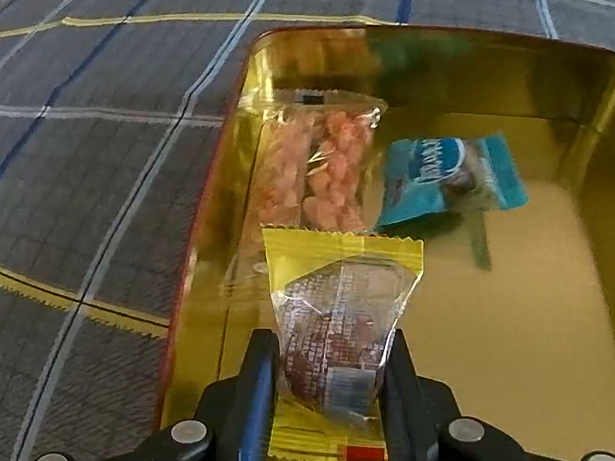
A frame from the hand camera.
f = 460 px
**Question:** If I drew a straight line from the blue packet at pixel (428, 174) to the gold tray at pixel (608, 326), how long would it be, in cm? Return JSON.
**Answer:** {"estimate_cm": 9.5}

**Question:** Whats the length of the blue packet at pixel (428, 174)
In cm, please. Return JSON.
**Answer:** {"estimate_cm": 5.3}

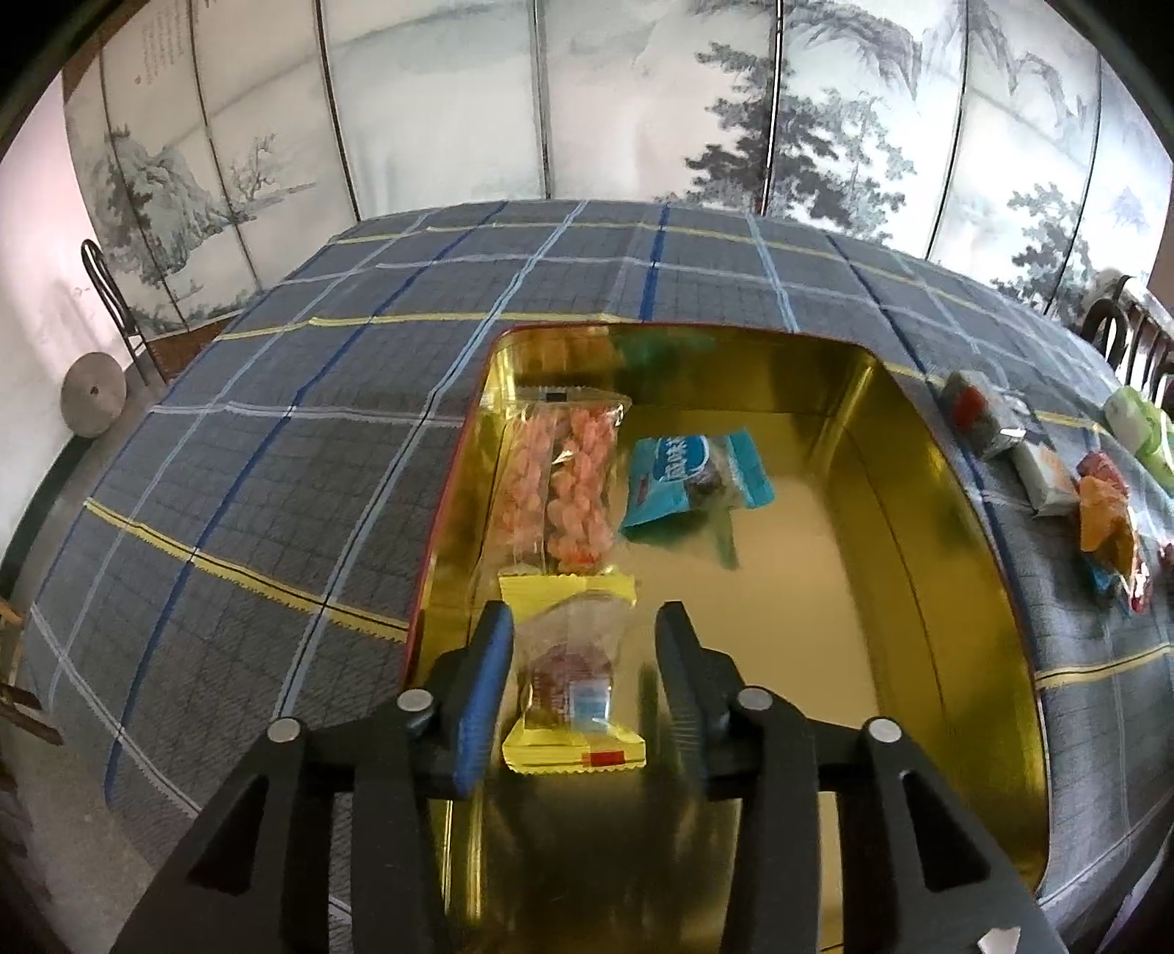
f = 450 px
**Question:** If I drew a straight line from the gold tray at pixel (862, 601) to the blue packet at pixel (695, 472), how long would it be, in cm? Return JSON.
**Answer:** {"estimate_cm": 8.7}

